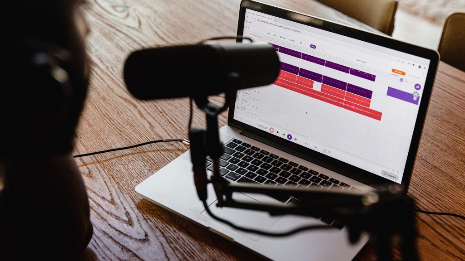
Q1. What does the microphone at (199, 70) measure across, in cm?
A1. 5.3

Q2. Check the length of the microphone at (199, 70). (Unit: cm)
A2. 16.2

Q3. Taking depth into account, what's the distance between the laptop screen at (336, 95) and the microphone at (199, 70), in cm?
A3. 32.5

Q4. So which is further, the microphone at (199, 70) or the laptop keyboard at (272, 171)?
A4. laptop keyboard

